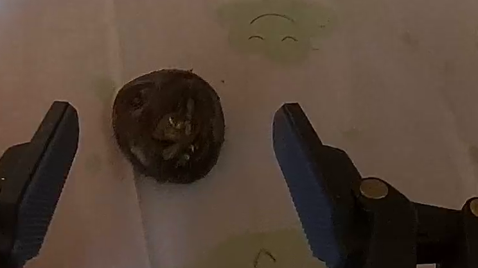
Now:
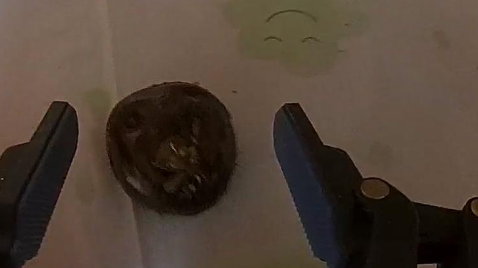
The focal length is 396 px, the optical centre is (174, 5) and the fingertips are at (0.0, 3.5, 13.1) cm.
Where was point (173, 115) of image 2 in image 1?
[171, 94]
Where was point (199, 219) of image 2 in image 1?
[193, 187]
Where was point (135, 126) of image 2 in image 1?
[138, 105]
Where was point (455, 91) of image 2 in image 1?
[422, 87]
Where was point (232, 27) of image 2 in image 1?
[222, 27]
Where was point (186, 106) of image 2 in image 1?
[182, 88]
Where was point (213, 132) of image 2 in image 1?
[205, 110]
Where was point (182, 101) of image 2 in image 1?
[179, 83]
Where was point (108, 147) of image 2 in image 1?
[114, 124]
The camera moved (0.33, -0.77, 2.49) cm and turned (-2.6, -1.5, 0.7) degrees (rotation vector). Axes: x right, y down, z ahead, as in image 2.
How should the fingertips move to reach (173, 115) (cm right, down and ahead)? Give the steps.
In image 1: (171, 94)
Lens distortion: small
Without the rotation = (171, 94) rotated by (2.6, 1.5, -0.7) degrees = (182, 75)
Shift in y = 75 − 115 = -40 px
Pixels from centre = 75 − 5 = 70 px
Depth = (focal length × move down − pixels from centre × move ahead) / shift = (396 × (-0.77) − 70 × 2.49) / (-40) = (-304.92 − 174.3) / (-40) = -479.22 / (-40) = 12.0 cm
Right of the camera = (x − centre x) × depth / focal length = (173 − 174) × 12.0 / 396 = 0.0 cm
Down from the camera = (y − centre y) × depth / focal length = (115 − 5) × 12.0 / 396 = 3.3 cm
Offset = (right, down, depth) − fingertips = (0.0, 3.3, 12.0) − (0.0, 3.5, 13.1) = (0.0, -0.2, -1.1) cm
Between the fingers? yes
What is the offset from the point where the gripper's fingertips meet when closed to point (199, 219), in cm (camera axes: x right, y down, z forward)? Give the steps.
In image 1: (193, 187)
Lens distortion: too large to triangulate
Estimated depth ≈ 12.4 cm
Right of the camera ≈ 0.9 cm
Down from the camera ≈ 7.5 cm
Offset = (right, down, depth) − fingertips = (0.9, 7.5, 12.4) − (0.0, 3.5, 13.1) = (0.9, 4.0, -0.7) cm
Between the fingers? no
